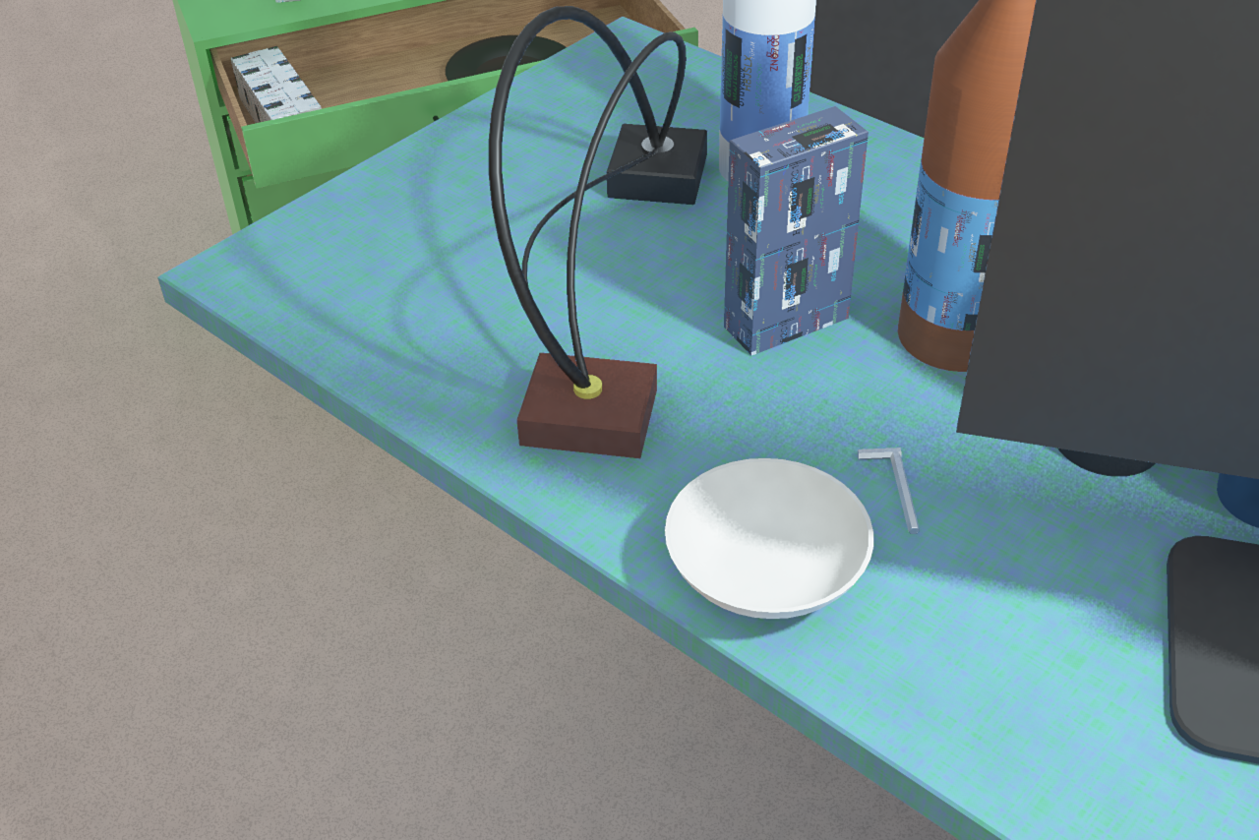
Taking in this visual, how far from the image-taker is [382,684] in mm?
1890

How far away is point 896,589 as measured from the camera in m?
0.929

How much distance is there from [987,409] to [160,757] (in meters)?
1.353

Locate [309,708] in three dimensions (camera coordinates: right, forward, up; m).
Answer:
(-0.415, 1.864, -0.374)

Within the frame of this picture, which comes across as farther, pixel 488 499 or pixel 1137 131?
pixel 488 499

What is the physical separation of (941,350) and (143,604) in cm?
133.3

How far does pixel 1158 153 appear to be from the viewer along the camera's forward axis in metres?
0.675

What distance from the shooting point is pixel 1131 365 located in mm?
760

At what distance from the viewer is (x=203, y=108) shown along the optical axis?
90.72 inches

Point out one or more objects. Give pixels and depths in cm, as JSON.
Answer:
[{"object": "hex key", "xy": [899, 478], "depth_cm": 99.2}, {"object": "bowl", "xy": [769, 537], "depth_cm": 95.8}]

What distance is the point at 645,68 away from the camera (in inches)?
55.97

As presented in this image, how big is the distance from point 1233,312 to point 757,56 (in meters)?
0.550

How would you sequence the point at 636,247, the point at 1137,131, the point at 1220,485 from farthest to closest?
the point at 636,247, the point at 1220,485, the point at 1137,131

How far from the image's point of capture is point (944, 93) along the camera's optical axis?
94.9 centimetres

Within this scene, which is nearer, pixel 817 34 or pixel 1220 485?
pixel 1220 485

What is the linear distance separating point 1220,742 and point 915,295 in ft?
1.268

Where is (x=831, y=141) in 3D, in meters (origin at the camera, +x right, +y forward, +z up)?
(0.141, 1.005, 0.195)

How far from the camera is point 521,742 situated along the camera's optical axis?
1.820 metres
